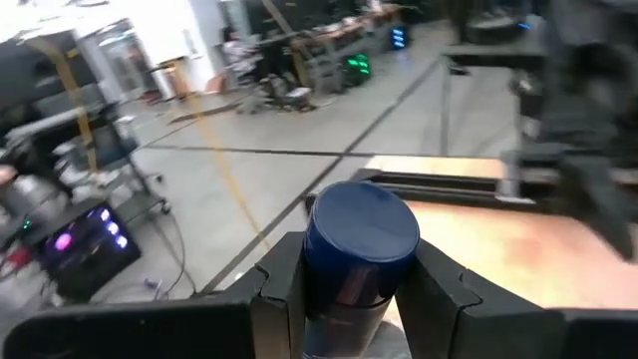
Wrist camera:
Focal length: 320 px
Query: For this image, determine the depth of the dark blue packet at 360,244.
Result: Close to 0.076 metres.
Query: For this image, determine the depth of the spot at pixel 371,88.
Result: Close to 4.456 metres.
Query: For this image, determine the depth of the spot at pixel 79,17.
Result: Close to 4.520 metres.
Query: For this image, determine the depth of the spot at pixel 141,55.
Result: Close to 5.236 metres.
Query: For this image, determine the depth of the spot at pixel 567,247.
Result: Close to 0.440 metres.
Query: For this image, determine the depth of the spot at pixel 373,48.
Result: Close to 5.452 metres.
